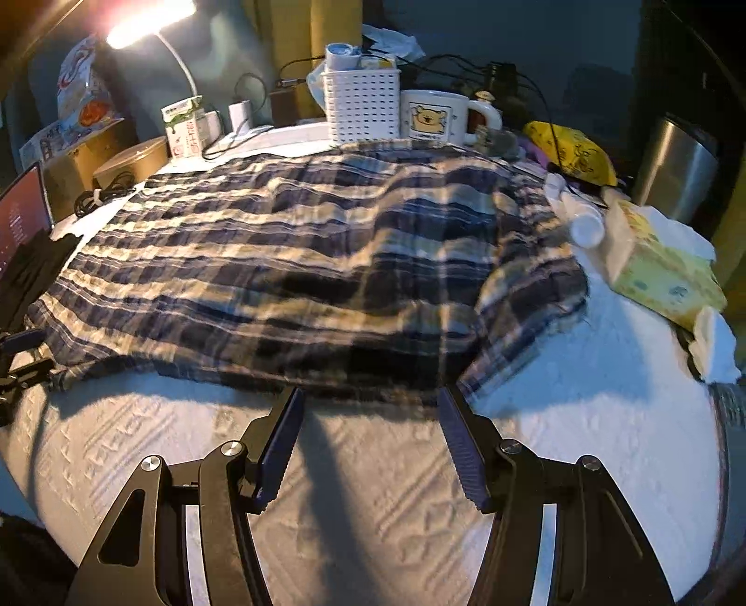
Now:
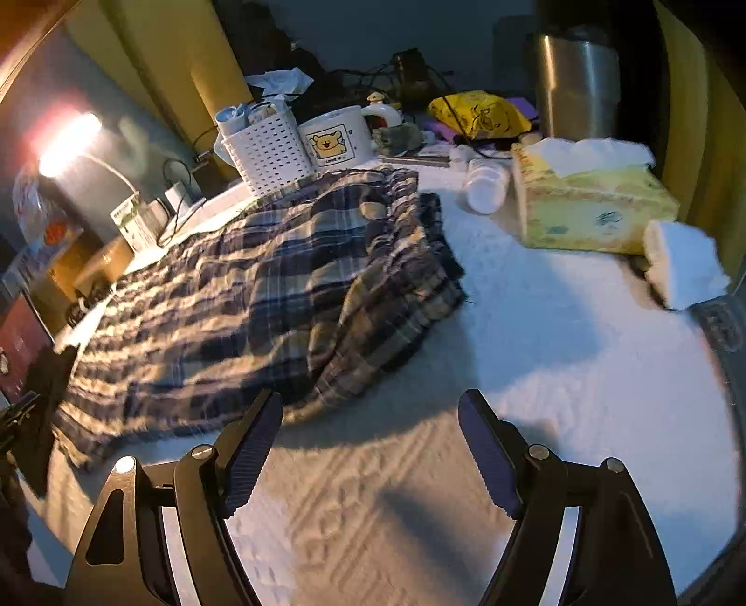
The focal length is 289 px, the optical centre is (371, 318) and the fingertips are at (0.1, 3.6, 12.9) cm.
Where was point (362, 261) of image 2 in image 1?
[491, 248]
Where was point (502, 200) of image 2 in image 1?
[599, 241]
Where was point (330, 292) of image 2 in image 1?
[462, 269]
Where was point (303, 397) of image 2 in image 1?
[430, 384]
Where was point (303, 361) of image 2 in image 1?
[434, 340]
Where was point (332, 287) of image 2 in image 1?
[465, 265]
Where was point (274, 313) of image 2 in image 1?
[405, 273]
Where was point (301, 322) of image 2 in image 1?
[430, 293]
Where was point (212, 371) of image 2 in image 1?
[296, 313]
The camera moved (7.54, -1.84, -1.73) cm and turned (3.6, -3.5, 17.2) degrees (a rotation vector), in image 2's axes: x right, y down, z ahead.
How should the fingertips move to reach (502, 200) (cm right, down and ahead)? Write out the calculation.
In image 1: (599, 241)
Lens distortion: too large to triangulate
Depth ≈ 19.2 cm
Right of the camera ≈ 10.1 cm
Down from the camera ≈ -9.1 cm
Offset = (right, down, depth) − fingertips = (10.1, -9.1, 19.2) − (0.1, 3.6, 12.9) = (10.0, -12.7, 6.3) cm
Between the fingers? no
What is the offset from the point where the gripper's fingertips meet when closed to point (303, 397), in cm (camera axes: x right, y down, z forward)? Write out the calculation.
In image 1: (430, 384)
Lens distortion: small
Without the rotation = (430, 384) rotated by (-3.6, 3.5, -17.2) degrees = (470, 381)
Shift in x = 470 − 303 = 167 px
Pixels from centre = 470 − 371 = 99 px
Depth = (focal length × move right − pixels from centre × move ahead) / shift = (289 × 7.54 − 99 × (-1.73)) / 167 = (2179.06 − (-171.27)) / 167 = 2350.33 / 167 = 14.1 cm
Right of the camera ≈ -3.5 cm
Down from the camera ≈ 4.1 cm
Offset = (right, down, depth) − fingertips = (-3.5, 4.1, 14.1) − (0.1, 3.6, 12.9) = (-3.6, 0.5, 1.2) cm
Between the fingers? maybe
